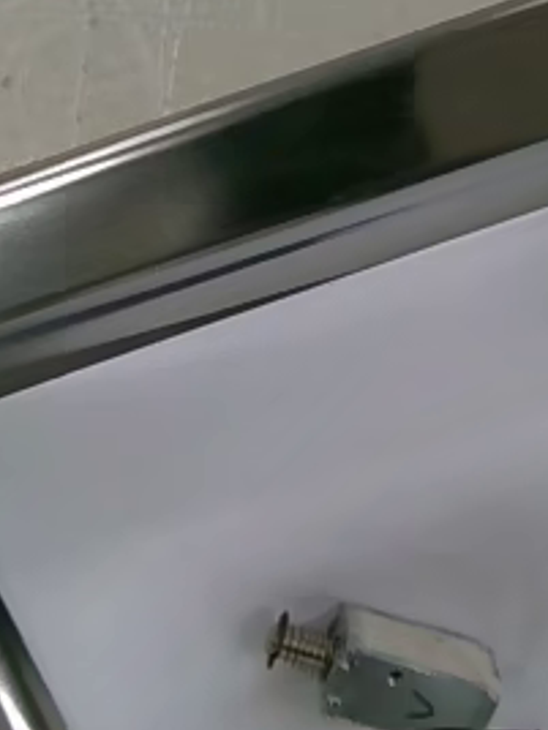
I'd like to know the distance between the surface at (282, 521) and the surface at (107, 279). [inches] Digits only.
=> 2.0
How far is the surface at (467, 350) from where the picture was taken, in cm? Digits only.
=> 12.7
